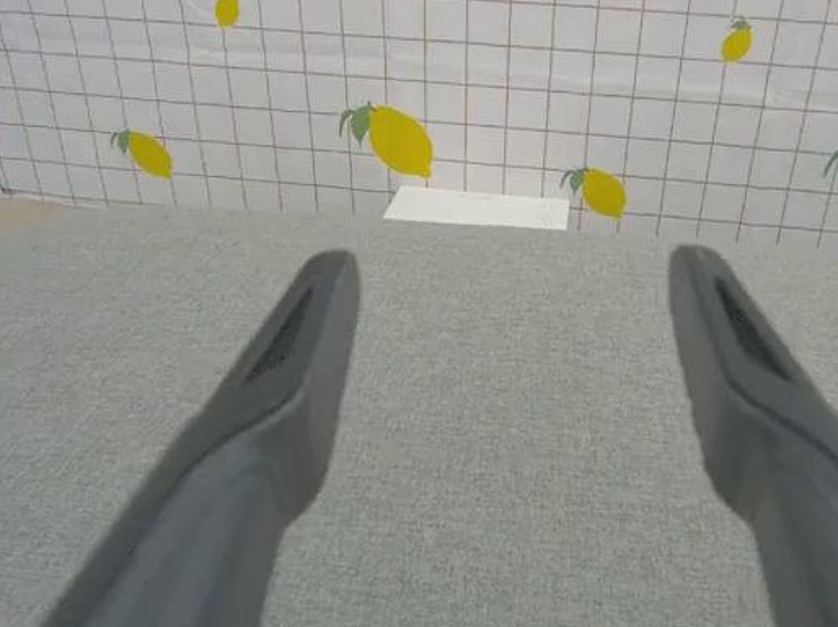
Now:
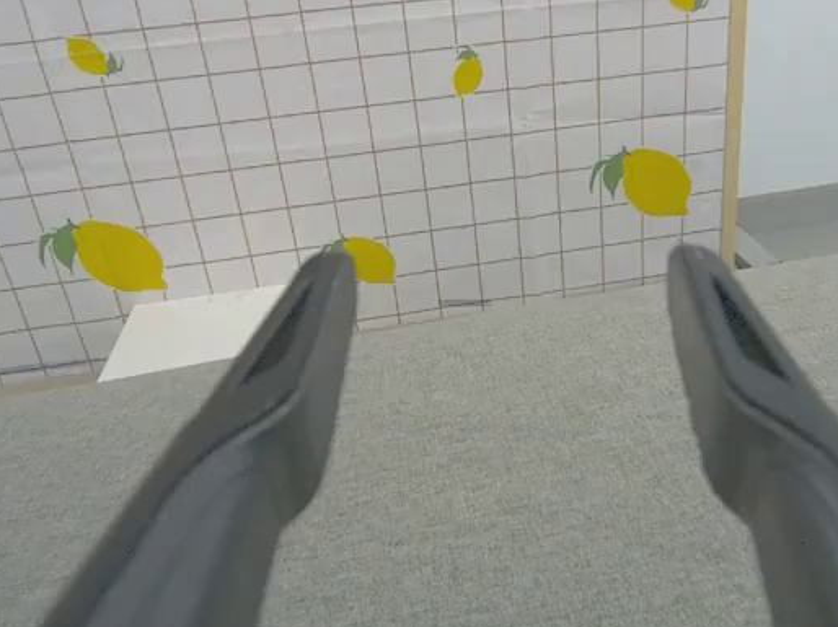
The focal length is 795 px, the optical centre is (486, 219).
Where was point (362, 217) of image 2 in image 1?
[607, 153]
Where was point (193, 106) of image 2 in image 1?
[491, 27]
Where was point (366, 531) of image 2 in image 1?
[666, 355]
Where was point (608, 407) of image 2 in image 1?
out of view
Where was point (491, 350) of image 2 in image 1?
[758, 267]
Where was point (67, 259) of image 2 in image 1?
[359, 135]
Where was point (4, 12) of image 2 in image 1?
out of view
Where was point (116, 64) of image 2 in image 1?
out of view
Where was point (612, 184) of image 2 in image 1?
out of view
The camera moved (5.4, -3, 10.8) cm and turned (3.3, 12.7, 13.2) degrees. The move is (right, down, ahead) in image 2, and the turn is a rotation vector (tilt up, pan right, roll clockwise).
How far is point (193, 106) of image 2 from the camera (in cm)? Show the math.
Match in image 1: (491, 27)
Lens distortion: small
With the camera's turn undone = (491, 27) rotated by (-3.3, -12.7, -13.2) degrees = (275, 94)
Parallax in x = 275 − 193 = 82 px
Pixels from centre = 275 − 486 = -211 px
Depth = (focal length × move right − pixels from centre × move ahead) / parallax = (795 × 5.4 − (-211) × 10.8) / 82 = (4293 − (-2278.8)) / 82 = 6571.8 / 82 = 80.1 cm
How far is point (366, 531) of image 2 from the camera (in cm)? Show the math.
Match in image 1: (666, 355)
Lens distortion: small
With the camera's turn undone = (666, 355) rotated by (-3.3, -12.7, -13.2) degrees = (520, 374)
Parallax in y = 374 − 531 = -157 px
Pixels from centre = 374 − 219 = 155 px
Depth = (focal length × move down − pixels from centre × move ahead) / parallax = (795 × (-3) − 155 × 10.8) / (-157) = (-2385 − 1674) / (-157) = -4059 / (-157) = 25.9 cm
